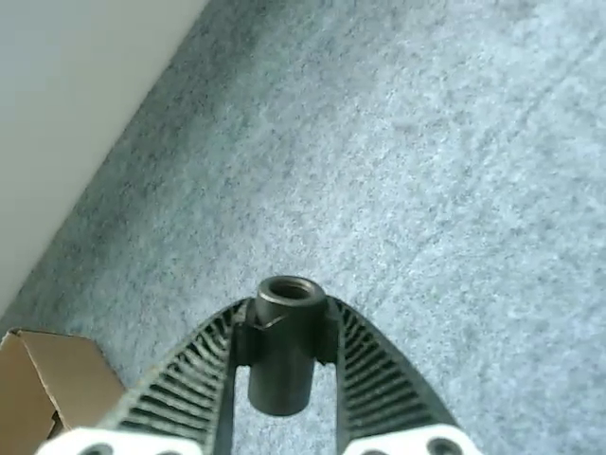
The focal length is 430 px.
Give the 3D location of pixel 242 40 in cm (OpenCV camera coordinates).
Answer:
(-5.4, -14.4, 32.9)

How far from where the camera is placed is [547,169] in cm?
17.5

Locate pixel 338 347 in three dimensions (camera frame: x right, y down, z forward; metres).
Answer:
(0.006, 0.029, 0.105)

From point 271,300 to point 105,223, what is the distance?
29.5cm

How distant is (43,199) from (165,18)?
19.2cm

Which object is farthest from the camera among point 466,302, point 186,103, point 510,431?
point 186,103

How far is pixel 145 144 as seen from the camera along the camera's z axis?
0.36 metres

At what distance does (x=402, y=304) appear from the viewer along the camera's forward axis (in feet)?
0.62

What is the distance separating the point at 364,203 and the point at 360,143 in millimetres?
36

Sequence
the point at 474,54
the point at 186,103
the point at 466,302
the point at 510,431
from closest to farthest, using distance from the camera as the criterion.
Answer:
the point at 510,431 → the point at 466,302 → the point at 474,54 → the point at 186,103

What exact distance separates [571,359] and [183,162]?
272 millimetres

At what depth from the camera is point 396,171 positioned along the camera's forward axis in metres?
0.21

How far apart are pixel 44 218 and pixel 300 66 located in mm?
278

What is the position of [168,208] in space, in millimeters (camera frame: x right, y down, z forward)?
(-107, -15, 313)

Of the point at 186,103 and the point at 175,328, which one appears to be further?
the point at 186,103

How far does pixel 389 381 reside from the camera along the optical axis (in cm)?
9.1

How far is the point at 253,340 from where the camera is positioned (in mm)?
114

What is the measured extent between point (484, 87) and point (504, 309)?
0.342ft

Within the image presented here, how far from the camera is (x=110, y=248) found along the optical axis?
1.113 feet

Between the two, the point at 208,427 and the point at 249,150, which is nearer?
the point at 208,427

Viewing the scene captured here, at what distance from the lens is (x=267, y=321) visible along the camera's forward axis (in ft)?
0.37

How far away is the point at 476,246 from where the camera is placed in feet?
0.59

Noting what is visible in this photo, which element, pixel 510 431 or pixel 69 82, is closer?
pixel 510 431
